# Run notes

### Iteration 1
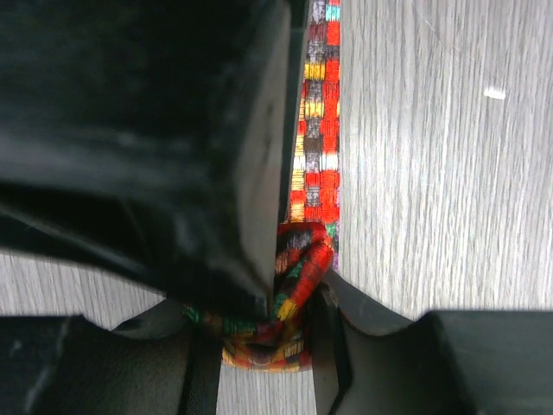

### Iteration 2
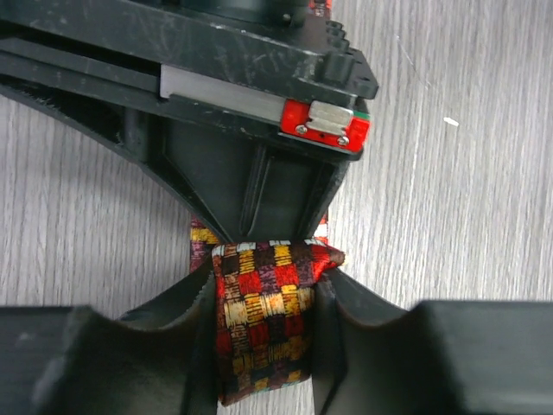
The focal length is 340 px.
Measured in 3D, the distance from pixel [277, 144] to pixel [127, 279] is 0.101 m.
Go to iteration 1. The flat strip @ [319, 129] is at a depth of 0.126 m.
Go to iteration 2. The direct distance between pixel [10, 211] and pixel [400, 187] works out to 0.176 m.
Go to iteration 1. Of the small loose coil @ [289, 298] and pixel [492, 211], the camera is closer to the small loose coil @ [289, 298].
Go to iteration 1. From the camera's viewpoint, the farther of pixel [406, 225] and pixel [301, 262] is pixel [406, 225].
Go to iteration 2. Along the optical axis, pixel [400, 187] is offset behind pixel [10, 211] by 0.034 m.
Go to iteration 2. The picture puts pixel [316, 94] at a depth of 0.074 m.
